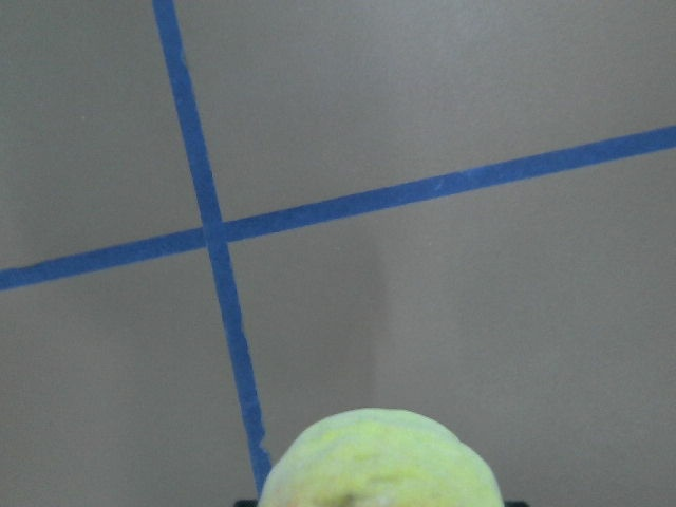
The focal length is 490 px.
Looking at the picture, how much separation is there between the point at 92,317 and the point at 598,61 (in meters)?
0.274

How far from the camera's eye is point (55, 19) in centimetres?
23.9

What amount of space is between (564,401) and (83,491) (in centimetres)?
24.4

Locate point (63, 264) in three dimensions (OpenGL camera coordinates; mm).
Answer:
(-137, -6, -243)

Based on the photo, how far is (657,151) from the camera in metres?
0.228

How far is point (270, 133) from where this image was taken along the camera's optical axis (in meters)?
0.236

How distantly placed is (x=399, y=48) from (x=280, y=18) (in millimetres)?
59

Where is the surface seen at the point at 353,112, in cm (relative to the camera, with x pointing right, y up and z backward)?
(0.7, 6.7, -23.4)

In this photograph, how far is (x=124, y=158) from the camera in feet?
0.787

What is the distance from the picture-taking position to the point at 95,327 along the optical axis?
24.3 cm

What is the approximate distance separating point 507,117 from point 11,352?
27.1 cm

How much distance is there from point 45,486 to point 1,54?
8.62 inches

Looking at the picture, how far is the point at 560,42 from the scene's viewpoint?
8.99 inches

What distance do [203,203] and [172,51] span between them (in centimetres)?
7.5

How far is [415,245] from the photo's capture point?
235 mm

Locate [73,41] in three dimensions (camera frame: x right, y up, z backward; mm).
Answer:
(-130, 103, -239)

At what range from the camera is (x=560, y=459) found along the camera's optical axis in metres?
0.235

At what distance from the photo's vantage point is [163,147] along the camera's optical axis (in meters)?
0.239
